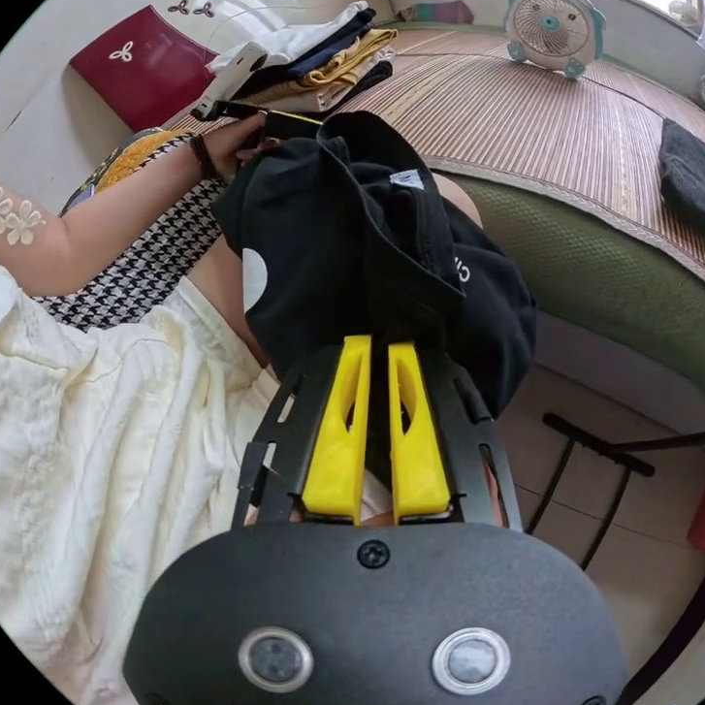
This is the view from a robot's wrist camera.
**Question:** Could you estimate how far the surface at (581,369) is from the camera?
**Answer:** Around 0.597 m

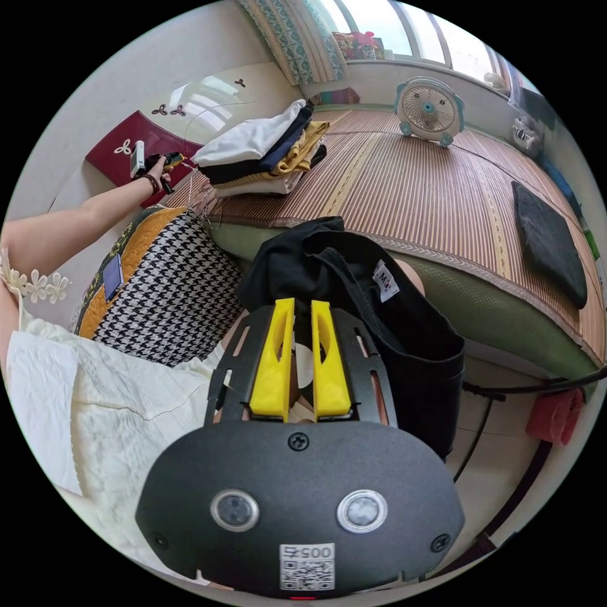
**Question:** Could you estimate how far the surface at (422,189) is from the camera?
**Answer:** Around 0.406 m

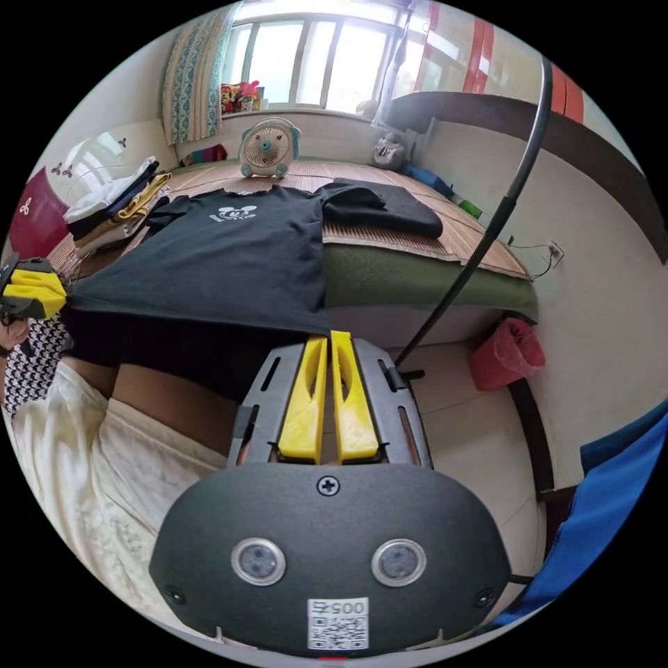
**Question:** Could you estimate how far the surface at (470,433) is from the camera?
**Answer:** Around 0.830 m

